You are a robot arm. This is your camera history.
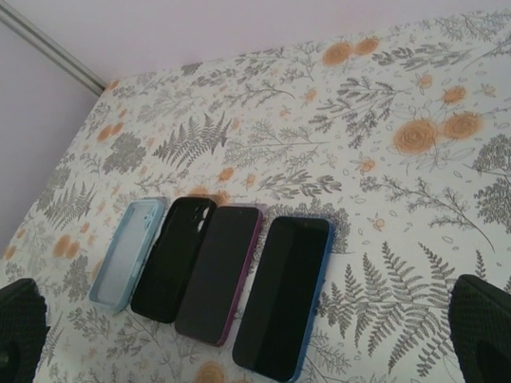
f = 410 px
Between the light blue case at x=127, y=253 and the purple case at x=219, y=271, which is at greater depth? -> The light blue case.
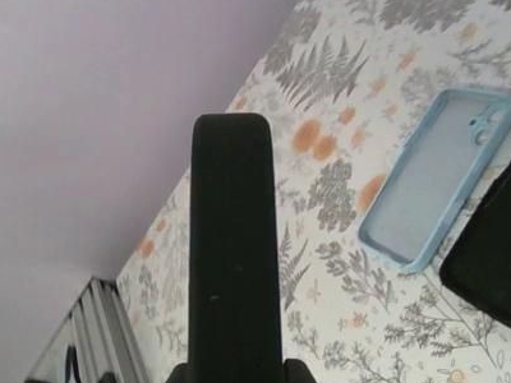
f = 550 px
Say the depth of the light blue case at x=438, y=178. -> 43.0 centimeters.
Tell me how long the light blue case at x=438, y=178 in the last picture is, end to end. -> 15.3 centimeters.
